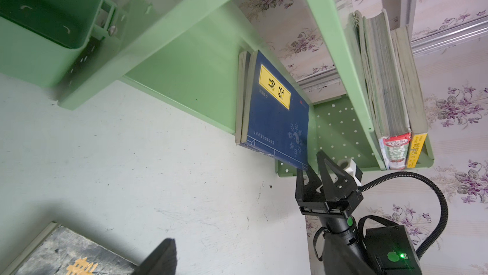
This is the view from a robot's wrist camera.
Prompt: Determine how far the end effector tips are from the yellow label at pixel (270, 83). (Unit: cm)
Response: 24.5

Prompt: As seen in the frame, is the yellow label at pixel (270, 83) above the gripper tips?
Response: yes

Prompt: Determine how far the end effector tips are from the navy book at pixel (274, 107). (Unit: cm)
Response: 23.2

